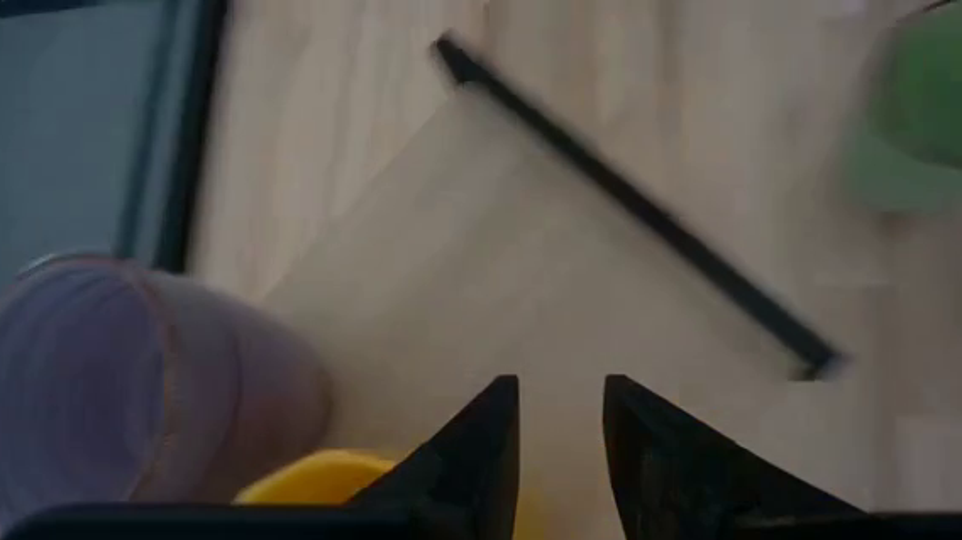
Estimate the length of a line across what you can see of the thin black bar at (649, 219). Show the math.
Actual size ≈ 20.1 cm
Endpoints: (439, 40), (828, 372)
Size in pixels = √((828 - 439)² + (372 - 40)²) = 511 px
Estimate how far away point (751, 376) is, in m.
0.210
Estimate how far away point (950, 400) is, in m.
0.329
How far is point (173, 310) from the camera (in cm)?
15.2
